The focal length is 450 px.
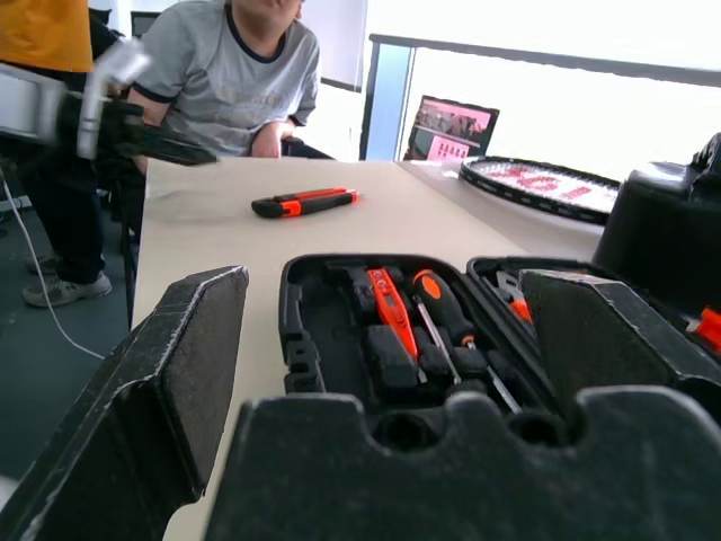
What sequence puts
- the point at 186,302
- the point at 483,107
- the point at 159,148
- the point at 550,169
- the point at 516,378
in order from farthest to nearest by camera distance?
the point at 483,107 > the point at 550,169 > the point at 159,148 > the point at 516,378 > the point at 186,302

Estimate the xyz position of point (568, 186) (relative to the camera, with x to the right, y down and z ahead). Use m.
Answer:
(0.286, -0.110, 0.587)

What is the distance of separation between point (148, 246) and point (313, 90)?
943 millimetres

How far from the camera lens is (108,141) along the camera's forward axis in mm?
370

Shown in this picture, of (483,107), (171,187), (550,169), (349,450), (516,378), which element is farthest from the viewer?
(483,107)

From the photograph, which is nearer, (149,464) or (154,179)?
(149,464)

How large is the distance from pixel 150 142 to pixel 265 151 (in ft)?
2.521

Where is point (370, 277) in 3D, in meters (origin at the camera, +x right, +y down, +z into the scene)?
(0.012, 0.007, 0.328)

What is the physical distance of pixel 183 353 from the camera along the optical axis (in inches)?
2.51

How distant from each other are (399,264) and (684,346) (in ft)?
0.949

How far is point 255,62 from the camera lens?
40.20 inches

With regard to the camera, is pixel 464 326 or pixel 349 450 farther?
pixel 464 326

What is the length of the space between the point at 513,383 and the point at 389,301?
0.098 m

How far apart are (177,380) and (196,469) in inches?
0.60

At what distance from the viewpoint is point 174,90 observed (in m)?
0.968

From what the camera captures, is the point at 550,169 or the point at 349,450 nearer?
the point at 349,450

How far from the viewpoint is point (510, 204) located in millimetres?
605

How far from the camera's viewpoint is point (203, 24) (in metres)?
0.949

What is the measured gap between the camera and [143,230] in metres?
0.406

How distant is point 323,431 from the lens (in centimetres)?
4.9

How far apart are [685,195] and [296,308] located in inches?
12.30

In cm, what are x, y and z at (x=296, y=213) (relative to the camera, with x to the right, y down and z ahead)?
(-6.1, -5.9, 47.1)

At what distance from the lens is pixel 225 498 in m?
0.043
